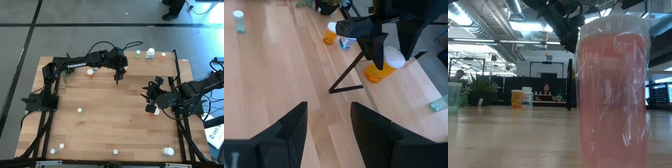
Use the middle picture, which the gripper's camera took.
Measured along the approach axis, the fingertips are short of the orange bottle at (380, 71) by 7.2 inches.
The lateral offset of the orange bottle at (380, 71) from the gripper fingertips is 4.6 inches right.
